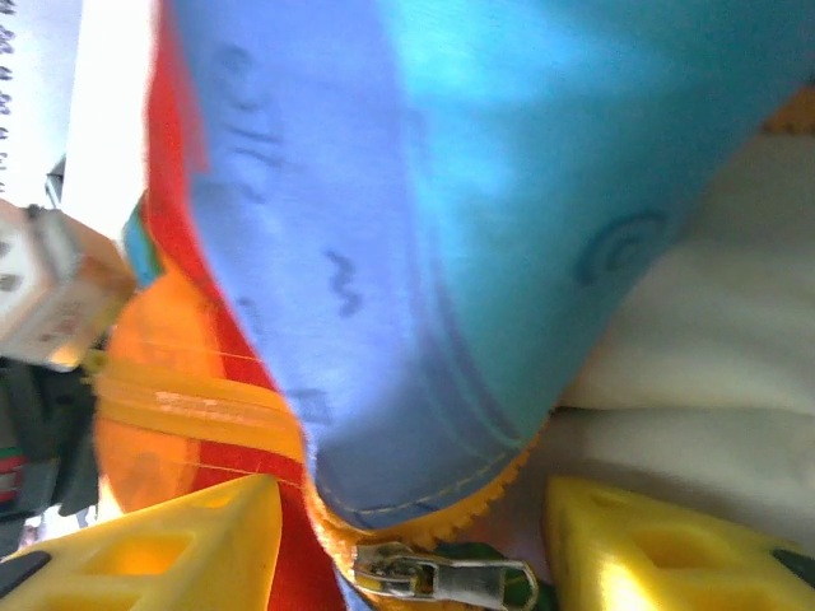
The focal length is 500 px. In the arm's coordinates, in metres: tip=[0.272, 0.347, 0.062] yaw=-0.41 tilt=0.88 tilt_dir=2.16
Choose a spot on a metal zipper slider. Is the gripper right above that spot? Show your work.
Metal zipper slider: at (439, 577)
Spot straight below the gripper: (411, 500)
Gap right in the picture ≈ 0.014 m
Gap up in the picture ≈ -0.007 m
Picture right, in the arm's axes = (cos(yaw), sin(yaw)) = (cos(-0.41), sin(-0.41)) = (0.917, -0.399)
Picture up, in the arm's axes = (-sin(yaw), cos(yaw)) = (0.399, 0.917)
Move = gap right · picture right + gap up · picture up = 0.014 · (0.917, -0.399) + (-0.007) · (0.399, 0.917) = (0.010, -0.012) m
New position = tip + move = (0.272, 0.347) + (0.010, -0.012) = (0.282, 0.335) m
Distance to move = √(0.010² + (-0.012)²) = 0.016 m
Lined up (within 0.02 m)? 0.016 < 0.02, so yes
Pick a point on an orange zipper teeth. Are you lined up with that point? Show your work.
Orange zipper teeth: at (474, 504)
Spot straight below the gripper: (411, 500)
Gap right in the picture ≈ 0.015 m
Gap up in the picture ≈ 0.003 m
Picture right, in the arm's axes = (cos(yaw), sin(yaw)) = (cos(-0.41), sin(-0.41)) = (0.917, -0.399)
Picture up, in the arm's axes = (-sin(yaw), cos(yaw)) = (0.399, 0.917)
Move = gap right · picture right + gap up · picture up = 0.015 · (0.917, -0.399) + 0.003 · (0.399, 0.917) = (0.015, -0.003) m
New position = tip + move = (0.272, 0.347) + (0.015, -0.003) = (0.287, 0.344) m
Distance to move = √(0.015² + (-0.003)²) = 0.015 m
Lined up (within 0.02 m)? 0.015 < 0.02, so yes
